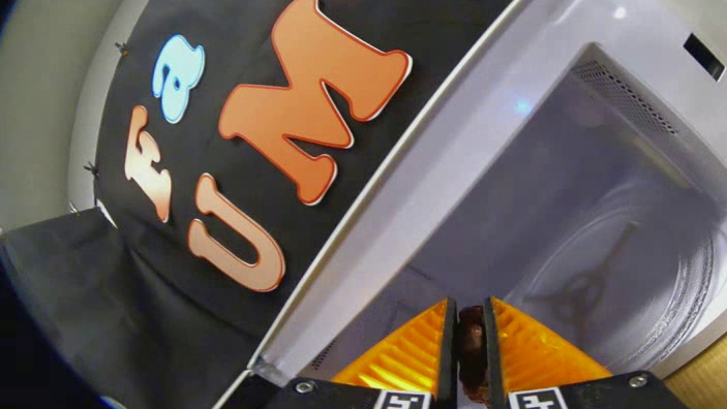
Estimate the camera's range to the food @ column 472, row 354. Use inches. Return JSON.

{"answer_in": 4.3}

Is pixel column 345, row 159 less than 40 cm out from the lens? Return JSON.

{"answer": false}

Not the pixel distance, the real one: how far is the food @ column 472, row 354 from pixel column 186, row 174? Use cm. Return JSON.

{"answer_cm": 80.3}

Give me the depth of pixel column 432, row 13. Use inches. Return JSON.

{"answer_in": 17.4}

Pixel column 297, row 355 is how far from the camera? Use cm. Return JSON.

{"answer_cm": 15.4}

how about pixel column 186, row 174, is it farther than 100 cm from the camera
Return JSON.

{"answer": false}

